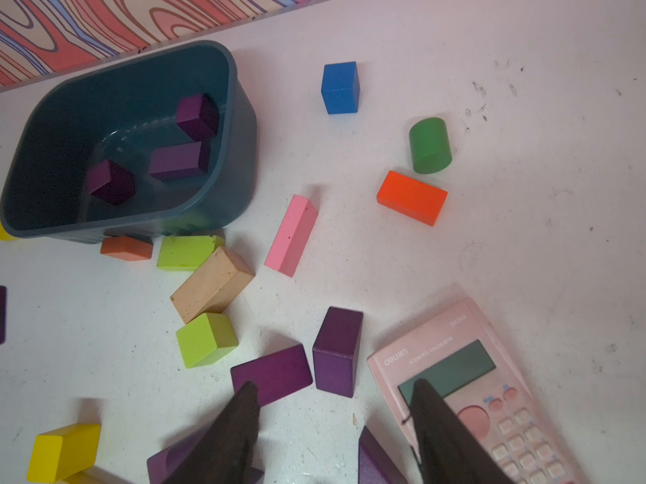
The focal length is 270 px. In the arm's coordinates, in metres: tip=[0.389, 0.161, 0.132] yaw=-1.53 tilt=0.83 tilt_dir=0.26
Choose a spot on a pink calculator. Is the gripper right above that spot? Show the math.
Pink calculator: at (504, 397)
Where the gripper would land: (368, 371)
Error right in the picture ≈ 0.085 m
Error up in the picture ≈ -0.012 m
Picture right, in the arm's axes = (cos(yaw), sin(yaw)) = (cos(-1.53), sin(-1.53)) = (0.041, -0.999)
Picture up, in the arm's axes = (-sin(yaw), cos(yaw)) = (0.999, 0.041)
Move = error right × picture right + error up × picture up = 0.085 × (0.041, -0.999) + (-0.012) × (0.999, 0.041) = (-0.009, -0.085) m
Goal = tip + move = (0.389, 0.161) + (-0.009, -0.085) = (0.380, 0.076) m
Distance to move = √((-0.009)² + (-0.085)²) = 0.085 m
Lined up (within 0.02 m)? 0.085 ≥ 0.02, so no
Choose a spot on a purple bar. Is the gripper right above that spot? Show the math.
Purple bar: at (271, 373)
Where the gripper would land: (368, 371)
Error right in the picture ≈ -0.070 m
Error up in the picture ≈ -0.003 m
Picture right, in the arm's axes = (cos(yaw), sin(yaw)) = (cos(-1.53), sin(-1.53)) = (0.041, -0.999)
Picture up, in the arm's axes = (-sin(yaw), cos(yaw)) = (0.999, 0.041)
Move = error right × picture right + error up × picture up = -0.070 × (0.041, -0.999) + (-0.003) × (0.999, 0.041) = (-0.006, 0.070) m
Goal = tip + move = (0.389, 0.161) + (-0.006, 0.070) = (0.383, 0.231) m
Distance to move = √((-0.006)² + 0.070²) = 0.070 m
Lined up (within 0.02 m)? 0.070 ≥ 0.02, so no
